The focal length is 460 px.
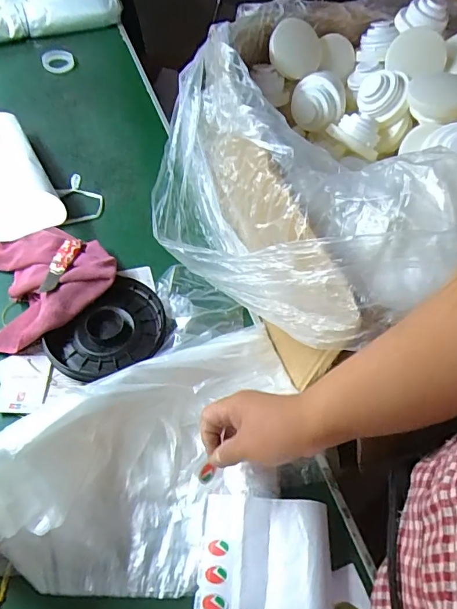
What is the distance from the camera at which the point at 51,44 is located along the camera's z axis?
93.2 cm

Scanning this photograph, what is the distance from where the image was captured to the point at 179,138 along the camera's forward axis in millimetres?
674

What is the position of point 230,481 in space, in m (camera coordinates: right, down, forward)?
(0.002, 0.182, 0.475)

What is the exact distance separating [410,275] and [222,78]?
1.293 feet

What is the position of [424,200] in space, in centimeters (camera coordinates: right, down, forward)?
(17.4, -9.2, 41.1)

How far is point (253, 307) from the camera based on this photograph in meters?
0.504

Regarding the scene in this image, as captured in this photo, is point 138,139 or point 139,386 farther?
point 138,139

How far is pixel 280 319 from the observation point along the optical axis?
1.562 ft

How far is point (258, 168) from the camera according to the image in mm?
527

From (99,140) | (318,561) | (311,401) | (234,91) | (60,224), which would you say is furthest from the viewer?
(99,140)

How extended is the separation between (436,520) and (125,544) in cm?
29.2

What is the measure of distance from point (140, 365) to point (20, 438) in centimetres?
13.0

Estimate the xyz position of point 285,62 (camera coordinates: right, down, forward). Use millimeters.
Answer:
(91, -390, 749)

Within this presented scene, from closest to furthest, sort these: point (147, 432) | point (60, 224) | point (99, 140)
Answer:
point (147, 432)
point (60, 224)
point (99, 140)

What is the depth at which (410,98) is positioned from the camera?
68.7cm

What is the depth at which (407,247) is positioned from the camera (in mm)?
402

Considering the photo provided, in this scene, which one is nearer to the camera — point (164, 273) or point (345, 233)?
point (345, 233)

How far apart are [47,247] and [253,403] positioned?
377 mm

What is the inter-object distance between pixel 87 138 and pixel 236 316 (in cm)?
44.8

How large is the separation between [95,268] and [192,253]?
142 millimetres

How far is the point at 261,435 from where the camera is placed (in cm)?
38.0

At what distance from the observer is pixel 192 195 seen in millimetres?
655
